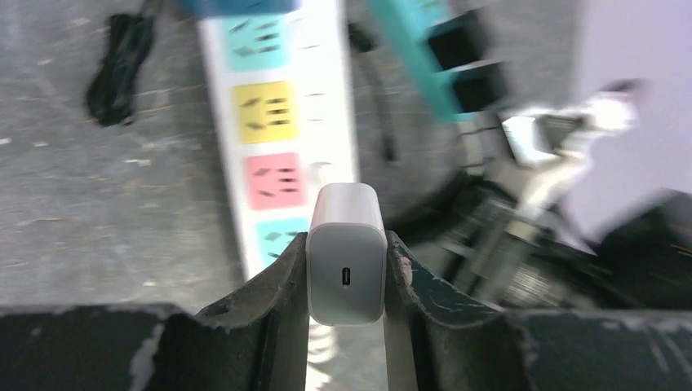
### Which is farther out, the white power strip seen at <277, 56> or the white charger seen at <347, 238>?
white power strip

### Please work out how wide the white charger seen at <347, 238> is. (in cm) Leave out the unit.
2.7

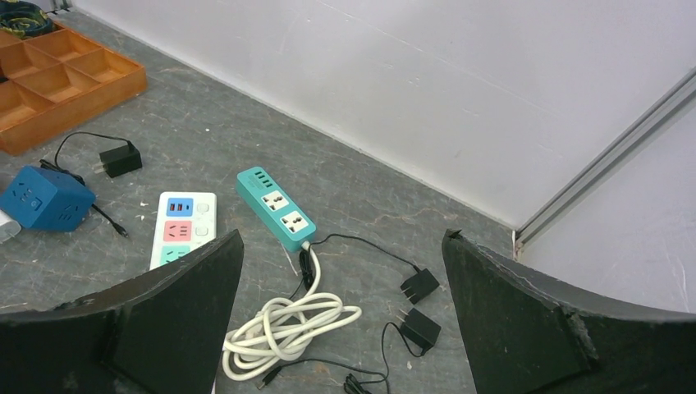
### Please work out how wide the teal plastic power strip seen at <288, 222> is. (in cm) Leave out the unit.
5.5

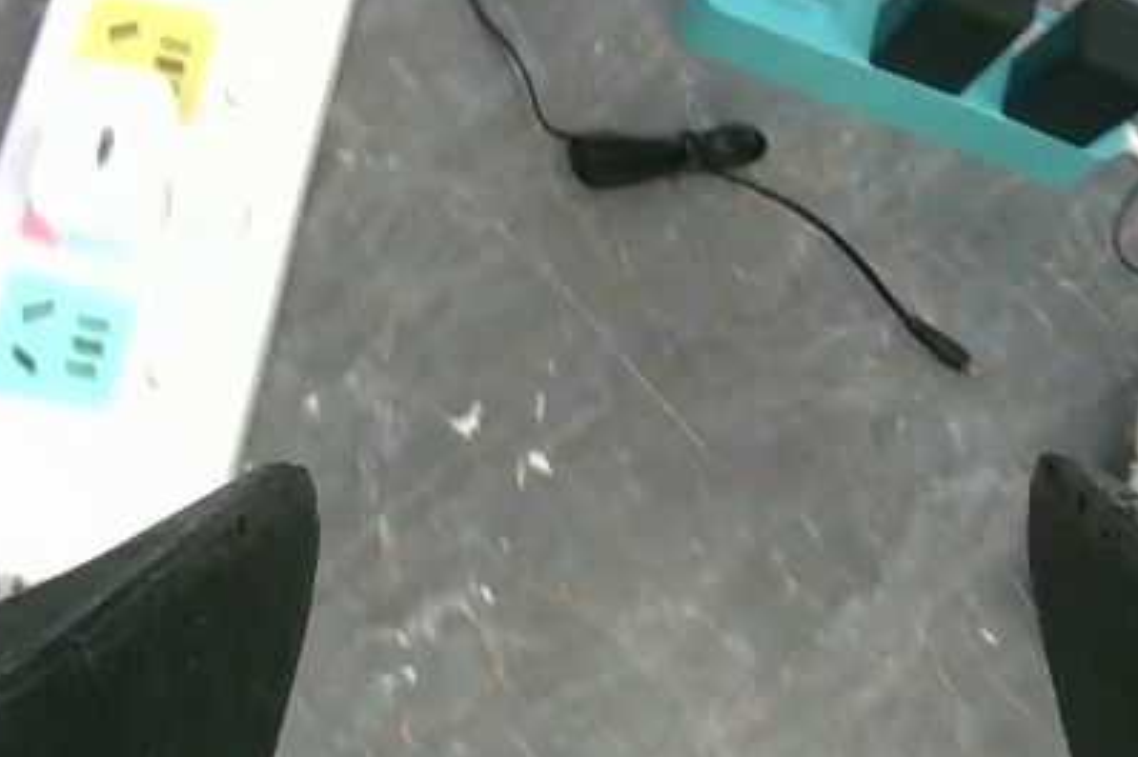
### Please work out how wide the white plug seen at <95, 181> is. (in cm) Leave out the unit.
3.1

